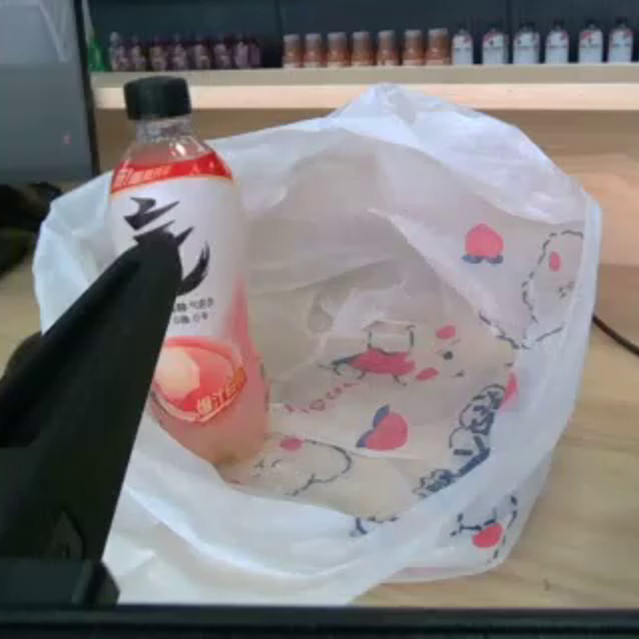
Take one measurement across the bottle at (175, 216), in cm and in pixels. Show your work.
True size ≈ 20.1 cm
Edges: (148, 78), (225, 464)
Size in the image = √((225 − 148)² + (464 − 78)²) = 394 px
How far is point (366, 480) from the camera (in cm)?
35.4
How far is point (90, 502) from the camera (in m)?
0.084
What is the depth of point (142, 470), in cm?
29.3
